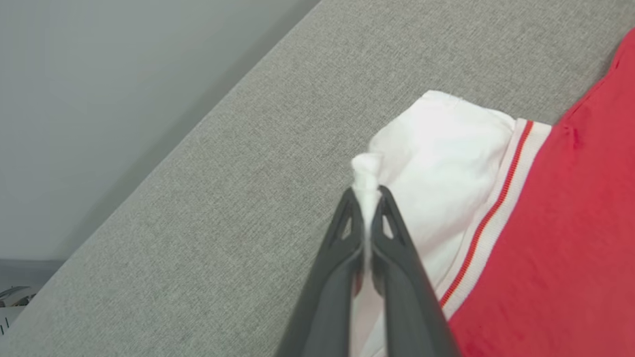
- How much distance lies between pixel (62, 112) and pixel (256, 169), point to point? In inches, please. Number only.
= 11.8
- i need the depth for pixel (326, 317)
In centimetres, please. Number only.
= 6.6
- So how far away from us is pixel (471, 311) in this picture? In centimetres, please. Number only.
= 15.8
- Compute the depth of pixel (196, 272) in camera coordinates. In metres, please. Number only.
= 0.212
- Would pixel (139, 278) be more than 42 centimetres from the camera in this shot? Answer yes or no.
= no
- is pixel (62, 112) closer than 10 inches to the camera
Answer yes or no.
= no
